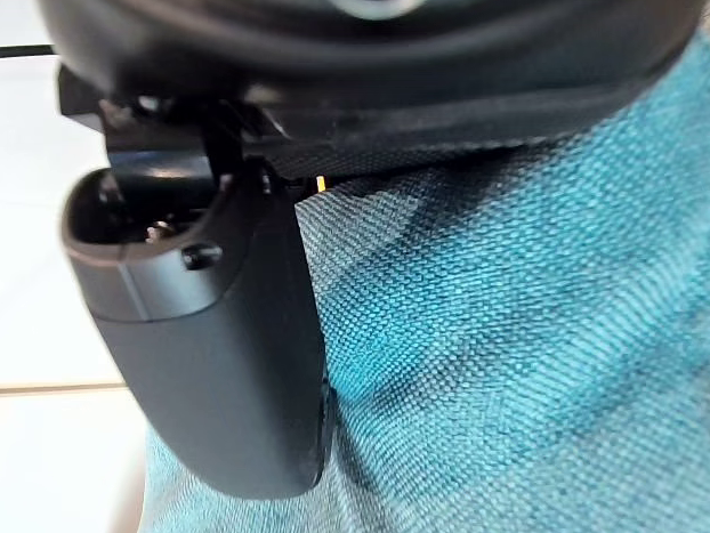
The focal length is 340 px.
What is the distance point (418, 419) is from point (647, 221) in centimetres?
6.8

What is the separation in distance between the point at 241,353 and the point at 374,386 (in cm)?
4.1

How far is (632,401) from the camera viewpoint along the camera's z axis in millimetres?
71

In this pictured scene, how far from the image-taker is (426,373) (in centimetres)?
8.4

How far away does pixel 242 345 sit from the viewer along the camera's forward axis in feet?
0.20

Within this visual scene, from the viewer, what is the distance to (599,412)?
0.07m

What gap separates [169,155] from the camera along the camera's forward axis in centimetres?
5.7

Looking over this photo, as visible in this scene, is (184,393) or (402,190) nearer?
(184,393)

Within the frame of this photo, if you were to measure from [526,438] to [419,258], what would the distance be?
0.05 metres

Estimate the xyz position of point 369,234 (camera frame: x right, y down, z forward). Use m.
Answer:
(0.004, -0.008, 0.087)

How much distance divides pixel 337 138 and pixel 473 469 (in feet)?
0.27

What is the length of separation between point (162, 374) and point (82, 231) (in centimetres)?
2.8

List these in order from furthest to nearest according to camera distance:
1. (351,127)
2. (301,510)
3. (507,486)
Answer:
(301,510) > (507,486) > (351,127)

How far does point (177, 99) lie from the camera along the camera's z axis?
5.3cm

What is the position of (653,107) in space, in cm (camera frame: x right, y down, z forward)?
(6.2, -3.3, 7.0)

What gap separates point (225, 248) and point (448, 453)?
2.81 inches

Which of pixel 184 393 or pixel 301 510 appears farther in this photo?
pixel 301 510

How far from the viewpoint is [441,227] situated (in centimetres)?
8.1

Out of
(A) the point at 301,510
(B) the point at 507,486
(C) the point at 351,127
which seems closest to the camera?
(C) the point at 351,127

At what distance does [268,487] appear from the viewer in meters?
0.08

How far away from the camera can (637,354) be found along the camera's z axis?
0.07 meters

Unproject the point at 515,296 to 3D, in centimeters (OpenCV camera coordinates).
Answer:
(3.6, 0.7, 7.7)

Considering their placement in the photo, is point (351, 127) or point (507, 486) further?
point (507, 486)
